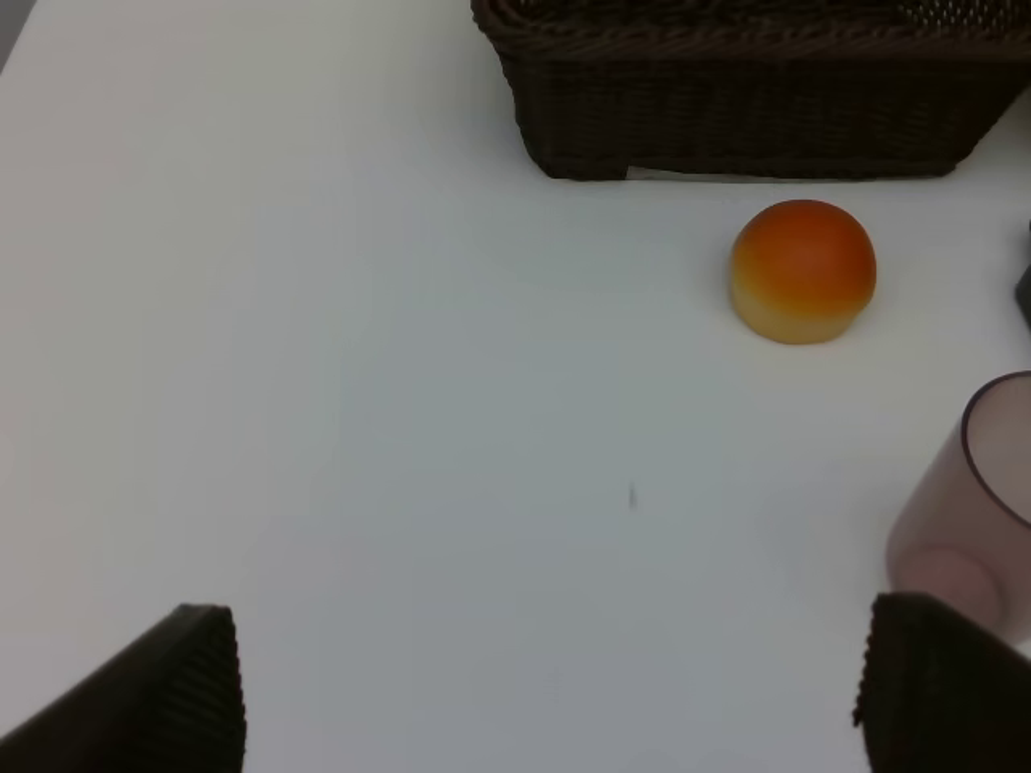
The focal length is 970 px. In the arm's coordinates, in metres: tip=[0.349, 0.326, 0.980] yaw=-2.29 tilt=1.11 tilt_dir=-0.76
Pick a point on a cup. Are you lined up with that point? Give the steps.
Cup: pixel (983, 485)
Going straight down, the gripper lands: below the image
Error right in the image ≈ 0.147 m
Error up in the image ≈ 0.114 m
Image right, in the arm's axes = (cos(yaw), sin(yaw)) = (cos(-2.29), sin(-2.29)) = (-0.659, -0.752)
Image up, in the arm's axes = (-sin(yaw), cos(yaw)) = (0.752, -0.659)
Move = error right * image right + error up * image up = 0.147 * (-0.659, -0.752) + 0.114 * (0.752, -0.659) = (-0.011, -0.186) m
Goal = tip + move = (0.349, 0.326) + (-0.011, -0.186) = (0.338, 0.140) m
Length of the move = sqrt((-0.011)^2 + (-0.186)^2) = 0.186 m
Lined up (within 0.02 m)? 0.186 >= 0.02, so no
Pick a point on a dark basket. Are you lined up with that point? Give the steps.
Dark basket: pixel (759, 97)
Going straight down, the gripper lands: below the image
Error right in the image ≈ 0.122 m
Error up in the image ≈ 0.348 m
Image right, in the arm's axes = (cos(yaw), sin(yaw)) = (cos(-2.29), sin(-2.29)) = (-0.659, -0.752)
Image up, in the arm's axes = (-sin(yaw), cos(yaw)) = (0.752, -0.659)
Move = error right * image right + error up * image up = 0.122 * (-0.659, -0.752) + 0.348 * (0.752, -0.659) = (0.181, -0.321) m
Goal = tip + move = (0.349, 0.326) + (0.181, -0.321) = (0.530, 0.005) m
Length of the move = sqrt(0.181^2 + (-0.321)^2) = 0.369 m
Lined up (within 0.02 m)? 0.369 >= 0.02, so no
